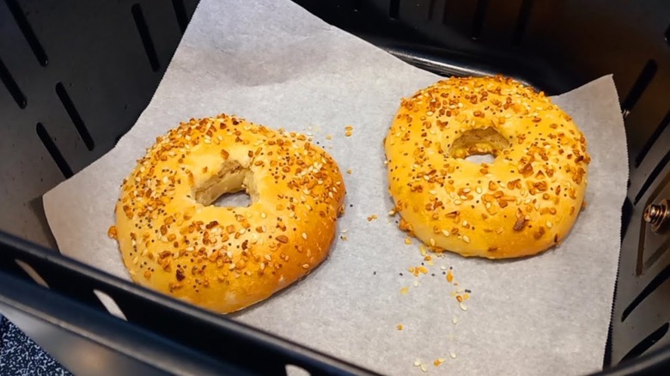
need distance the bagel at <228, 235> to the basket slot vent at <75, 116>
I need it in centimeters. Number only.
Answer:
10.3
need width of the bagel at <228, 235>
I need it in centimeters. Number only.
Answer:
9.6
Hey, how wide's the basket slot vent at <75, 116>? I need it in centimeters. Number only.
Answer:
0.4
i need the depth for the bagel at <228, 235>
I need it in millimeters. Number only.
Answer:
392
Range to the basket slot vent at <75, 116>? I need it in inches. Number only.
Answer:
17.4
